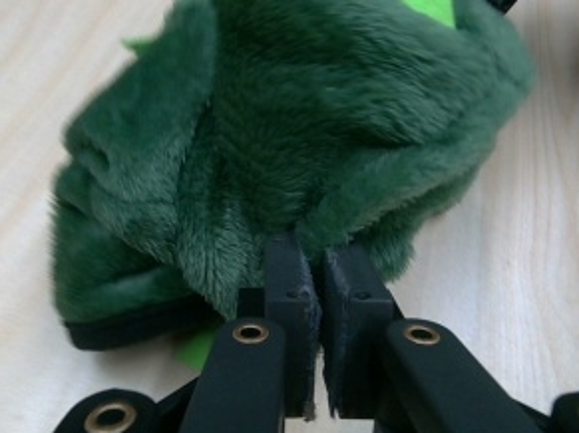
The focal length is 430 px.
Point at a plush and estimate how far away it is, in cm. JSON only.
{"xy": [301, 116], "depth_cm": 9.1}
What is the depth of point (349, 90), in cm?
8.7
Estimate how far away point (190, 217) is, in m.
0.099
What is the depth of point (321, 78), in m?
0.089
